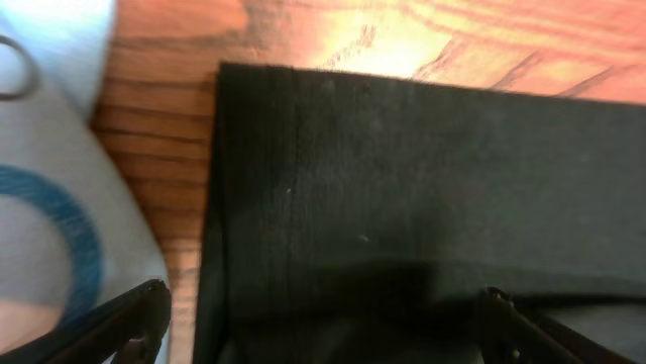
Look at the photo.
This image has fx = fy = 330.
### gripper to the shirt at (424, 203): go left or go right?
right

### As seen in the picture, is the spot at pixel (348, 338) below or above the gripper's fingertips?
below

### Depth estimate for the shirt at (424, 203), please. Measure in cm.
11.6 centimeters

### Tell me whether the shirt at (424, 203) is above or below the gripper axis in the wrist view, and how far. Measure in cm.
up 1.5 centimeters

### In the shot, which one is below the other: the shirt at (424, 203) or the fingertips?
the fingertips

